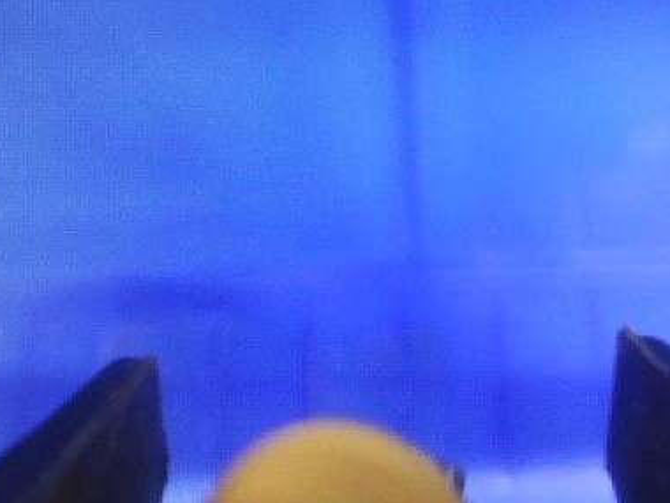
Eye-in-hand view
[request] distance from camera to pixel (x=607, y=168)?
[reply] 158mm.
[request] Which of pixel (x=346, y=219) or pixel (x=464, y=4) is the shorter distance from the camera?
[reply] Pixel (x=464, y=4).
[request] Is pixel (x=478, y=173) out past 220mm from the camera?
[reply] No.
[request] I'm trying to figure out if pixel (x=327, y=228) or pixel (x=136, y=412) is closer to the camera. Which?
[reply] Pixel (x=136, y=412).
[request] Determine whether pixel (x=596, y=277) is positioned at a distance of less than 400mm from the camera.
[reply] Yes.
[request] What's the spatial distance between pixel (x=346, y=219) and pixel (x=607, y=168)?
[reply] 52mm.
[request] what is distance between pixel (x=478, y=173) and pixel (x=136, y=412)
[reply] 80mm.
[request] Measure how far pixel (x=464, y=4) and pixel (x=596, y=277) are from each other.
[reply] 107mm.
